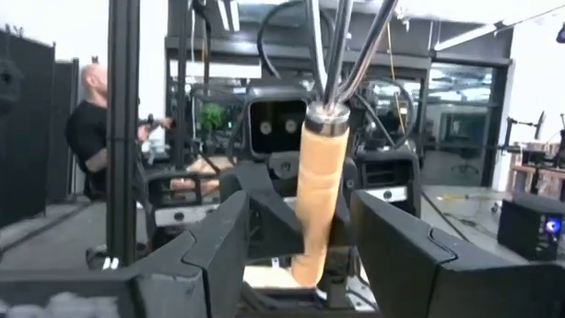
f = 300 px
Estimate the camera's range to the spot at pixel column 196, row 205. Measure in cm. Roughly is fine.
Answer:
20
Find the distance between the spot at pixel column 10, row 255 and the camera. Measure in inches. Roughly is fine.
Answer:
93
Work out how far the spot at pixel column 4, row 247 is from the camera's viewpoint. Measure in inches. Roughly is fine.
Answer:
98
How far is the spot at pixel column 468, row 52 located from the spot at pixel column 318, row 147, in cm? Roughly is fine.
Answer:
563
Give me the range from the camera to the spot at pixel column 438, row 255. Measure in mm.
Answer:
62
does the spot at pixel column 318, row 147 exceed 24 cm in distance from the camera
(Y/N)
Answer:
N.
